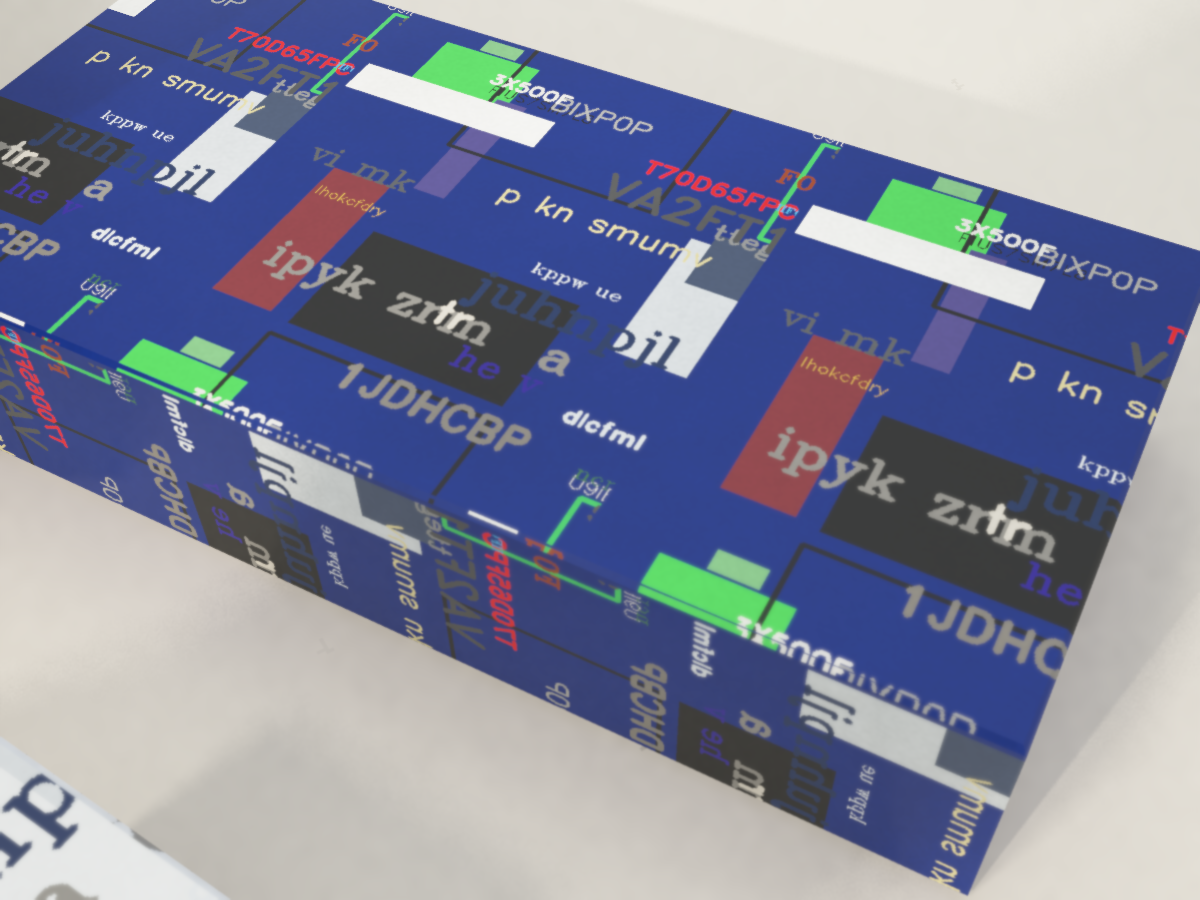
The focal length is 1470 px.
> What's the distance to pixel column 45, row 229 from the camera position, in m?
approx. 0.218 m
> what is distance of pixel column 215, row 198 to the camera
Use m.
approx. 0.222 m
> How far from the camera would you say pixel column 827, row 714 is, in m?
approx. 0.173 m
